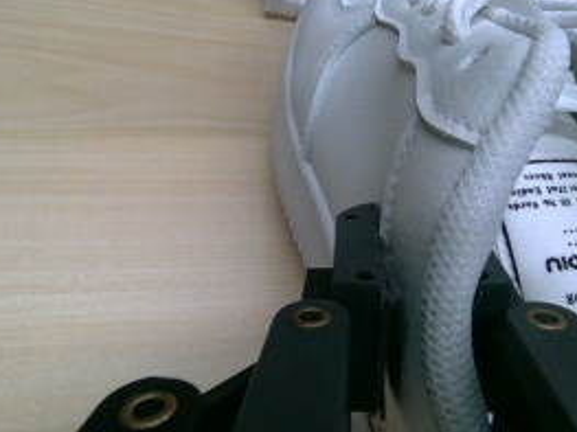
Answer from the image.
<question>How much distance separates the camera from the spot at pixel (x=545, y=283)?</question>
<answer>Approx. 99mm.</answer>
<question>Give me the depth of the spot at pixel (x=567, y=262).</question>
<answer>Approx. 103mm.</answer>
<question>The collar near (x=444, y=277) is it farther from camera than the spot at pixel (x=27, y=216)? Return a boolean.</question>
<answer>False</answer>
<question>How far into the scene is the spot at pixel (x=238, y=336), counting from the camera?</question>
<answer>Approx. 158mm.</answer>
<question>Does the spot at pixel (x=415, y=200) fall at a range of less than 40mm from the camera? Return a boolean.</question>
<answer>False</answer>
<question>Tell me the distance between the camera and the spot at pixel (x=488, y=218).</question>
<answer>Approx. 73mm.</answer>
